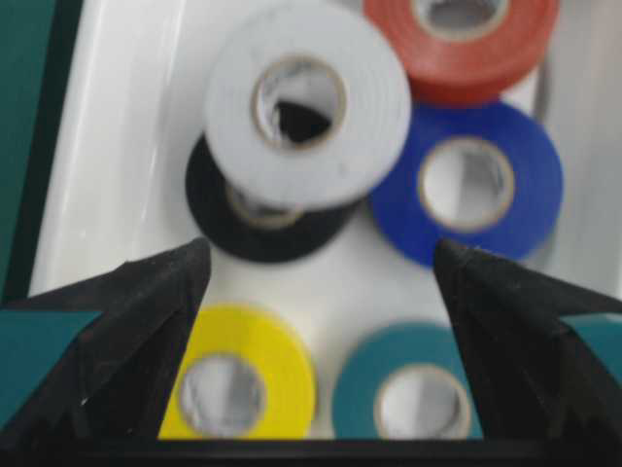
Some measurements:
Prompt: Is pixel (574, 206) or pixel (480, 255) the nearer one?
A) pixel (574, 206)
B) pixel (480, 255)
Response: B)

Prompt: Please tell me the depth of pixel (497, 184) as seen from the camera.
A) 37 cm
B) 25 cm
Response: B)

Prompt: How far does pixel (147, 83) lie from the point of view of this shot?
A) 51 cm
B) 97 cm
C) 185 cm
D) 27 cm
Response: D)

Prompt: How far is pixel (446, 423) to pixel (480, 255)?
A) 13 cm
B) 23 cm
Response: A)

Prompt: How far does the camera sit from pixel (218, 358)?
A) 43 cm
B) 25 cm
Response: B)

Prompt: depth of pixel (303, 256)
A) 18 cm
B) 25 cm
C) 12 cm
Response: B)

Prompt: What's the distance from my viewpoint to pixel (446, 423)?
A) 14 cm
B) 25 cm
Response: B)

